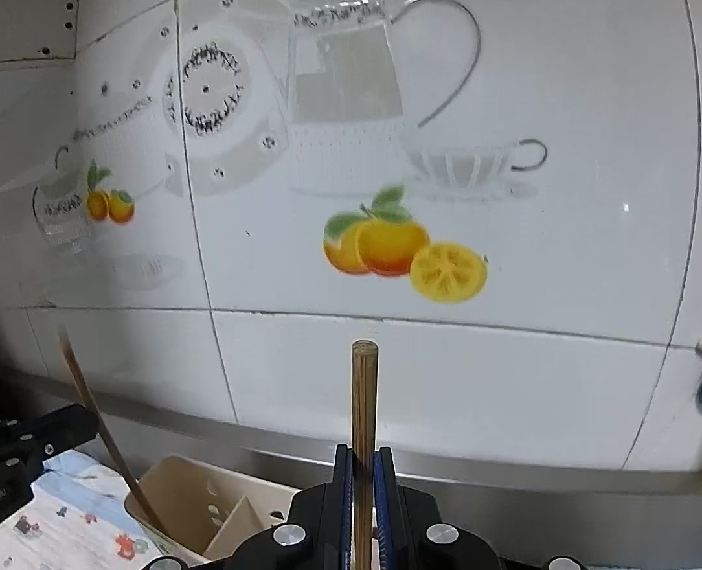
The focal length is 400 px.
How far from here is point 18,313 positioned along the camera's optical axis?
404mm

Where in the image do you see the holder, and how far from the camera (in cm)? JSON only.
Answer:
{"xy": [190, 501], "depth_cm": 24.4}

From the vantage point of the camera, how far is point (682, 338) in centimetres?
19.4

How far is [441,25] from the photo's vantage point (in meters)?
0.186

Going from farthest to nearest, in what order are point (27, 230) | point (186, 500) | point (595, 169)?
point (27, 230)
point (186, 500)
point (595, 169)

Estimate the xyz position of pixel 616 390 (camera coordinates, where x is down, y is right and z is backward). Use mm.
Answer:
(63, 180, -220)

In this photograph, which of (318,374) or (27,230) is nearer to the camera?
(318,374)

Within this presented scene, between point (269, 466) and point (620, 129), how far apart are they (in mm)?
345

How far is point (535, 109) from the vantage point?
188 millimetres

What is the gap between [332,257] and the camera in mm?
253

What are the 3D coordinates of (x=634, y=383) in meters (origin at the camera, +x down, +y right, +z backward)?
(0.058, 0.192, -0.214)

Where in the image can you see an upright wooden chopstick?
(362, 398)

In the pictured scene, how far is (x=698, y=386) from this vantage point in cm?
19.6

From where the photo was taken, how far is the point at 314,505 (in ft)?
0.278

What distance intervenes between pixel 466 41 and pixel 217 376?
0.306 metres

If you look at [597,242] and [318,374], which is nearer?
[597,242]

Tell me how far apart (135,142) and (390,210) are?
0.204 meters

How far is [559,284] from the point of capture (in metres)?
0.214

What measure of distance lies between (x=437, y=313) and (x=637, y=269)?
0.430 feet
